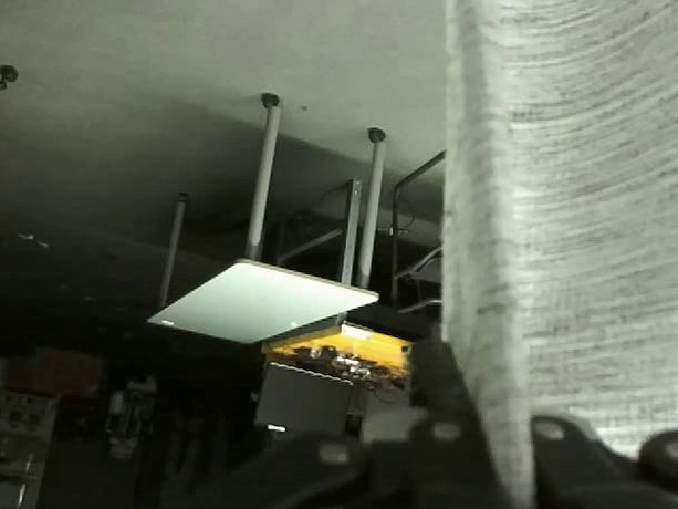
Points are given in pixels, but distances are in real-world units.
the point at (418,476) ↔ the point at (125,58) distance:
10.1 feet
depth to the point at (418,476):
0.4 feet
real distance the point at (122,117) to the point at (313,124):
2.7 feet
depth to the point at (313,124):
10.8 feet
